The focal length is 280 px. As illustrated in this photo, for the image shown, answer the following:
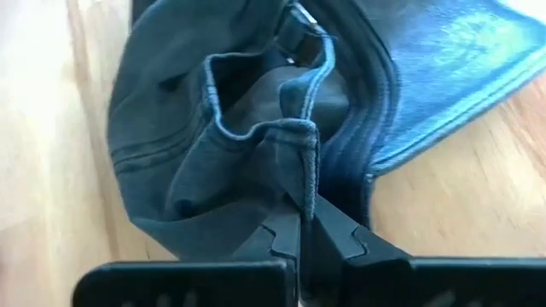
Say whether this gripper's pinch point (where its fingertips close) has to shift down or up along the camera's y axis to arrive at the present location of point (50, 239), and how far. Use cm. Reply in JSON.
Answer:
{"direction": "down", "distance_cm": 3.2}

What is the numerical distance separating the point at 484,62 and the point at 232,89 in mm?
126

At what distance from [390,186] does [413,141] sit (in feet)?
0.08

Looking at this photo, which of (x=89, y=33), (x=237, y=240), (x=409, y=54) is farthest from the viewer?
(x=89, y=33)

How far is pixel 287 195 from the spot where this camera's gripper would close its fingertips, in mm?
14

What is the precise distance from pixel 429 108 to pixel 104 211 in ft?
0.61

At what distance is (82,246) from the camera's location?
0.518 ft

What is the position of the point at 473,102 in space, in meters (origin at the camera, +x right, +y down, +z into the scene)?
(0.094, -0.024, 0.132)

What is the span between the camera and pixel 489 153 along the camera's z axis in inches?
5.24

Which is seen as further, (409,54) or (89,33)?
(89,33)

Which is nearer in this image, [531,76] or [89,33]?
[531,76]

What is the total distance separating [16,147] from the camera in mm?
185

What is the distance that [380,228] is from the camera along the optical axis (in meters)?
0.13

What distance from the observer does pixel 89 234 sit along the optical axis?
159 millimetres

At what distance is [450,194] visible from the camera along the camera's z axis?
13.1cm

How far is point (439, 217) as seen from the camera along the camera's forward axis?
0.13 meters

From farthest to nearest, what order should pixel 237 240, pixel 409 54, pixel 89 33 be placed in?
1. pixel 89 33
2. pixel 409 54
3. pixel 237 240

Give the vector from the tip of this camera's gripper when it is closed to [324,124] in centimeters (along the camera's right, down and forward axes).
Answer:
(1.0, -3.1, 1.3)

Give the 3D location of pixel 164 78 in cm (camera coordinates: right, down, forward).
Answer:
(-6.0, -4.0, 14.7)

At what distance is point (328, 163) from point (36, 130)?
0.648 feet

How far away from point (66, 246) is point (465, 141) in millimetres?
225

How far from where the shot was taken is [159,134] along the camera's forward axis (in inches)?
5.53

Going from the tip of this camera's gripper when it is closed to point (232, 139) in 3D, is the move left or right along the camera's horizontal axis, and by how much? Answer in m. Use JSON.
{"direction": "left", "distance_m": 0.028}

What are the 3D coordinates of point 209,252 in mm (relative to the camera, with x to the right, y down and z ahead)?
(-30, 43, 120)

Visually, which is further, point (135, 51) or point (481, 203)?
point (135, 51)

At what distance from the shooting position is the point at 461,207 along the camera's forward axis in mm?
129

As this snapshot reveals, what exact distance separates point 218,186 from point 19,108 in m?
0.18
